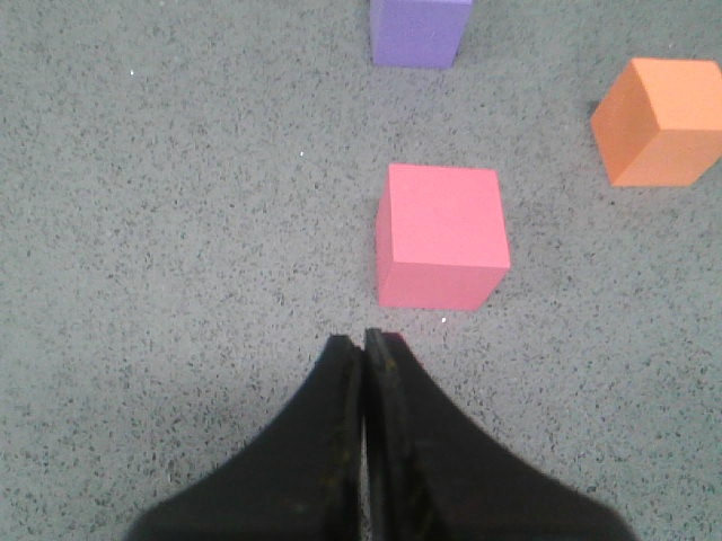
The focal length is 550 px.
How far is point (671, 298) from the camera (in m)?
0.348
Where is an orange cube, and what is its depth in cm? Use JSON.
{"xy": [661, 121], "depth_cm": 33.8}
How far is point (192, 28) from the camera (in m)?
0.415
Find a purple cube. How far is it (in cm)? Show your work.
Location: (420, 32)
Endpoints: (370, 34), (463, 34)
Size in the image = 463 - 370 = 93 px
Physical size: about 6.7 cm
Depth = focal length * physical size / size in the image = 550 * 6.7 / 93 = 39.6 cm
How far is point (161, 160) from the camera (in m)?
0.355
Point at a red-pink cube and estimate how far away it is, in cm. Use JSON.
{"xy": [441, 234], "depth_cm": 28.0}
